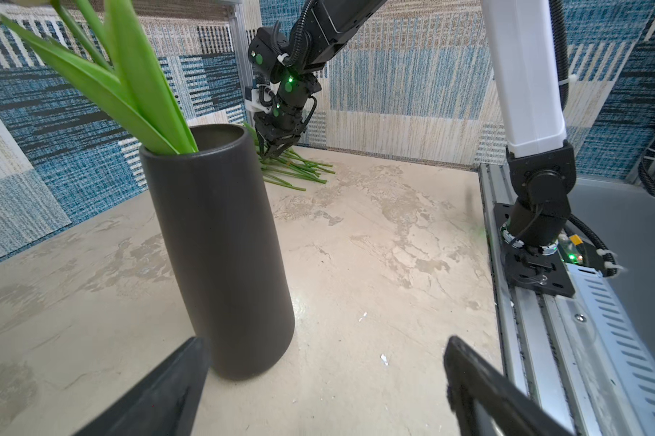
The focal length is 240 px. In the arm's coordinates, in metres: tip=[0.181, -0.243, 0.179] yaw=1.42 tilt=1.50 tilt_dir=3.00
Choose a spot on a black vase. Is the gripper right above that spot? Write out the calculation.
Black vase: pixel (221, 242)
Going straight down, the gripper lands: below the picture
Error right in the picture ≈ -0.070 m
Error up in the picture ≈ 0.081 m
Picture right, in the arm's axes = (cos(yaw), sin(yaw)) = (cos(1.42), sin(1.42)) = (0.150, 0.989)
Picture up, in the arm's axes = (-sin(yaw), cos(yaw)) = (-0.989, 0.150)
Move = error right × picture right + error up × picture up = -0.070 × (0.150, 0.989) + 0.081 × (-0.989, 0.150) = (-0.091, -0.057) m
Target = tip + move = (0.181, -0.243) + (-0.091, -0.057) = (0.090, -0.300) m
Distance to move = √((-0.091)² + (-0.057)²) = 0.107 m
Lined up (within 0.02 m)? 0.107 ≥ 0.02, so no
